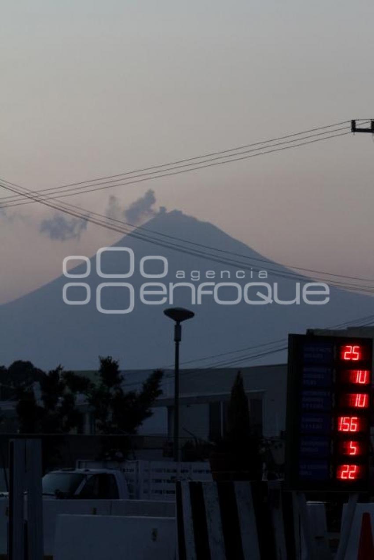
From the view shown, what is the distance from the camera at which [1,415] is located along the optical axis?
60688 millimetres

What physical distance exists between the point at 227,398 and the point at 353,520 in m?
53.9

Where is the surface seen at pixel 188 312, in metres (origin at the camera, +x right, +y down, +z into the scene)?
(0.05, 0.86, 31.20)

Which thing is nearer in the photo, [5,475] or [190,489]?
[190,489]

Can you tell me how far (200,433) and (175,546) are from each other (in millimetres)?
54593

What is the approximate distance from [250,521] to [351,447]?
1.38 m

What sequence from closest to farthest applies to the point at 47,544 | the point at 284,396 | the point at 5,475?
the point at 47,544, the point at 5,475, the point at 284,396

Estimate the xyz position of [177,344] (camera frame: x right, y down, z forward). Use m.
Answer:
(-0.25, 1.73, 31.48)

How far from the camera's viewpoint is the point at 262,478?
3391 centimetres

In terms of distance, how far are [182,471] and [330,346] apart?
60.2 ft

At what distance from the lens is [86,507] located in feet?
68.2

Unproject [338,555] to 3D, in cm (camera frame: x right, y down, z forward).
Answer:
(166, 302, 1291)

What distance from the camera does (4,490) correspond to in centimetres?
4069

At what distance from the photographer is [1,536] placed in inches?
816

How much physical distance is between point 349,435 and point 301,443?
1.91ft

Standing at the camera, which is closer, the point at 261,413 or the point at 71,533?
the point at 71,533

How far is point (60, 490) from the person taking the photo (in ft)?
76.3

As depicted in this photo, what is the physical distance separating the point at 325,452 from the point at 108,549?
3.33 meters

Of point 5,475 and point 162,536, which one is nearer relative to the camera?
point 162,536

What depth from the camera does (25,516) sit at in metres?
13.9

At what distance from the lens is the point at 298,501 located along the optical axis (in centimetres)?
1302

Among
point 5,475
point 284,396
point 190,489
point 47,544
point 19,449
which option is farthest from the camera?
point 284,396

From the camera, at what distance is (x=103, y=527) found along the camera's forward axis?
14750 mm
